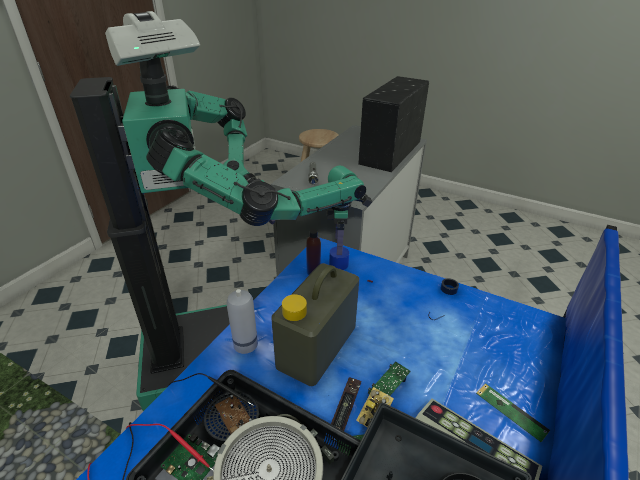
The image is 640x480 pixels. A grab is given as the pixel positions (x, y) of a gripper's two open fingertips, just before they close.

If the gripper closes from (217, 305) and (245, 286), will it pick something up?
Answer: No

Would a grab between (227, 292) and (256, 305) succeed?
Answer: Yes

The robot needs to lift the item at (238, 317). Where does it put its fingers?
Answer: [[224, 306], [255, 295]]

